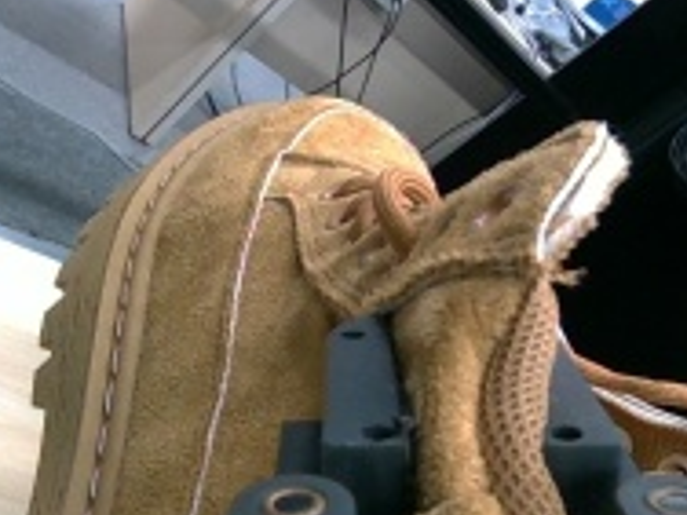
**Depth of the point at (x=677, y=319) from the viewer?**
Approximately 1.18 m.

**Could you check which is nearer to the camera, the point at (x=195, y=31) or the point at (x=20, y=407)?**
Going with the point at (x=20, y=407).

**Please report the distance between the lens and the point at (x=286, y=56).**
1.68 m.

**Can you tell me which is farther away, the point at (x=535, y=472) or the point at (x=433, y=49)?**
The point at (x=433, y=49) is farther.

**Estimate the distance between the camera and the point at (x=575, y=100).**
1.31 m, roughly.

